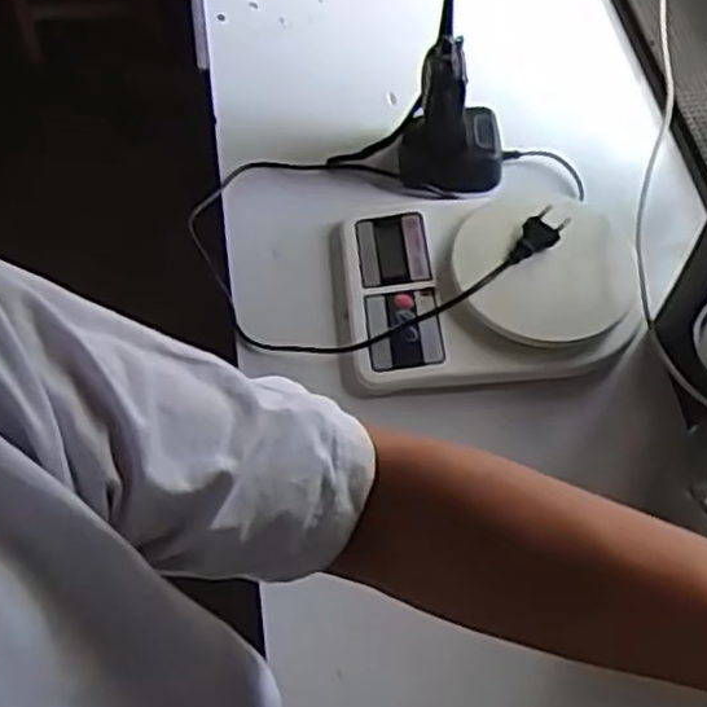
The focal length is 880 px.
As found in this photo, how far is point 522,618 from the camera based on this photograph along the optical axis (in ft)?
1.160

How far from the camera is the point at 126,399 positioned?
299mm

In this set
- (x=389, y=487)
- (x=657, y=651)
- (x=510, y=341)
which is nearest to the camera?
(x=657, y=651)

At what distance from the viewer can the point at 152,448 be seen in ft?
0.992

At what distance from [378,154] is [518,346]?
220mm

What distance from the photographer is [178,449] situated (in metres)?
0.309

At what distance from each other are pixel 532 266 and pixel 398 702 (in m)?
0.326

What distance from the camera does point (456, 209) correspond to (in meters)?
0.719

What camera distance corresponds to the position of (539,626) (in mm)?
351

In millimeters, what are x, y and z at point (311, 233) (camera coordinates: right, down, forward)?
(-35, -100, 725)

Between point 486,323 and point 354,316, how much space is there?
10.3cm

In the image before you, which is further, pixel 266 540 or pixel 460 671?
pixel 460 671

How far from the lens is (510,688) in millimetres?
549

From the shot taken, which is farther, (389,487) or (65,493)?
(389,487)

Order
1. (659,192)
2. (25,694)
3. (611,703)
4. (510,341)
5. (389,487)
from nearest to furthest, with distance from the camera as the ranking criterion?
(25,694)
(389,487)
(611,703)
(510,341)
(659,192)

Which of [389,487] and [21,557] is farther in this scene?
[389,487]

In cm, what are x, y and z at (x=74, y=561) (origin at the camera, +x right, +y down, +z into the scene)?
(-9.2, 6.8, 29.4)

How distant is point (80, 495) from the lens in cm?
28.4

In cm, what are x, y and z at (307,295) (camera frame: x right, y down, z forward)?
(-3.7, -4.6, 70.0)

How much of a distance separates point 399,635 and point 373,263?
278 millimetres

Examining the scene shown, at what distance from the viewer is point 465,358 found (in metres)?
0.647

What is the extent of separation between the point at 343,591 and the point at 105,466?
325mm

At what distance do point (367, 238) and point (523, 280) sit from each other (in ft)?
0.423
